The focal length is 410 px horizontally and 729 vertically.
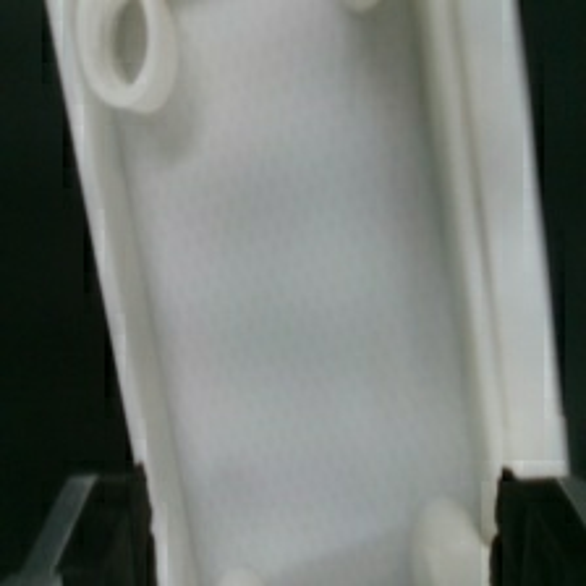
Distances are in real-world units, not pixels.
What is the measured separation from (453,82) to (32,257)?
19.8 cm

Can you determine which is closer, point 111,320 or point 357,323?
point 111,320

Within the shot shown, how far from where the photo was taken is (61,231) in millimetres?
200

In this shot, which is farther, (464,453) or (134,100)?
(464,453)

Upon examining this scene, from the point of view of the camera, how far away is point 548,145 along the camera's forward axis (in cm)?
18.4

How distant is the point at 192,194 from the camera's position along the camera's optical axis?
0.634ft

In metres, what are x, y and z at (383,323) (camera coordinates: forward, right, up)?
(0.195, 0.041, -0.009)

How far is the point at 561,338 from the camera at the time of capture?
191 mm

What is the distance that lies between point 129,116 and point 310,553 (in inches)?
5.76

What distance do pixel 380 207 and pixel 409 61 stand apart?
0.038 meters

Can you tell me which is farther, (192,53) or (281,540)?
(281,540)

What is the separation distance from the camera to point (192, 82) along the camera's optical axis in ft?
0.616

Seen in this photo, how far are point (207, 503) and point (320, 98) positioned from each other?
0.124m

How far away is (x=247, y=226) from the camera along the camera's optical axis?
193 millimetres

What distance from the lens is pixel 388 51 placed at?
0.184 metres

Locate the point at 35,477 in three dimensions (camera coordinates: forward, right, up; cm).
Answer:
(21.2, -13.4, -5.5)

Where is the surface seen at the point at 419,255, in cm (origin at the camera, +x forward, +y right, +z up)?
(19.1, 5.7, 0.9)

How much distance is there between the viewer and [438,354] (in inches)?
7.65

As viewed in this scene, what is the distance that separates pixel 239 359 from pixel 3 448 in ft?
0.414

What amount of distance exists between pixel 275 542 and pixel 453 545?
0.084 meters

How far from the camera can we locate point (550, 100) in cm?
18.2
